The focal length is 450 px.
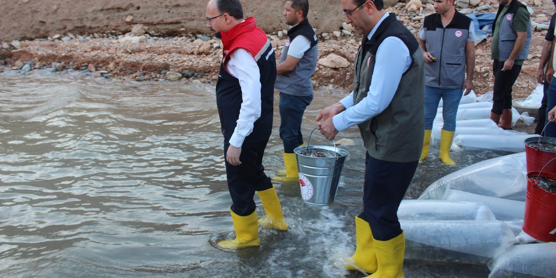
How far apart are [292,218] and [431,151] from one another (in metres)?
2.61

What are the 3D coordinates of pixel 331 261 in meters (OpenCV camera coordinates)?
(0.38, 0.88, 3.19)

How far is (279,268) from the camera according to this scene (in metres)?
3.15

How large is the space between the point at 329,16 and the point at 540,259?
37.4 ft

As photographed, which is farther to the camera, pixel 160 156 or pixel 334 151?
pixel 160 156

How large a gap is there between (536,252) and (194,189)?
3189 millimetres

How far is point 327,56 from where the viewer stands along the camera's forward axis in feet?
35.9

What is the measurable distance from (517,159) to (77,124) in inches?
240

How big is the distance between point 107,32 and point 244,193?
1239cm

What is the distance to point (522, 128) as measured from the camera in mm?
6672

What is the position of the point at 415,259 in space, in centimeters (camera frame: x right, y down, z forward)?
(96, 84, 313)

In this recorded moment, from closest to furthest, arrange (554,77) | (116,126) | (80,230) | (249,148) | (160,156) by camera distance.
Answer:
(249,148) < (80,230) < (554,77) < (160,156) < (116,126)

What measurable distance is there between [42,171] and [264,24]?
30.4 ft

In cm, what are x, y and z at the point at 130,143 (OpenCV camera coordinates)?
(-208, 6, 628)

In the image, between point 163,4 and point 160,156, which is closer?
point 160,156

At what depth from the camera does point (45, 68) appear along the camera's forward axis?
38.5ft

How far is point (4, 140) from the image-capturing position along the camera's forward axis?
6230 millimetres

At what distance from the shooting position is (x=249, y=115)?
2.75 metres

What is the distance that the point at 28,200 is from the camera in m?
4.37

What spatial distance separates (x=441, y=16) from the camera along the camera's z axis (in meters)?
4.89

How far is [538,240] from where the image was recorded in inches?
113

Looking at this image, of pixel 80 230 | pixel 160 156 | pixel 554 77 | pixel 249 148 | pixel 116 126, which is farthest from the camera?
pixel 116 126

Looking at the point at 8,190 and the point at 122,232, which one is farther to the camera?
the point at 8,190
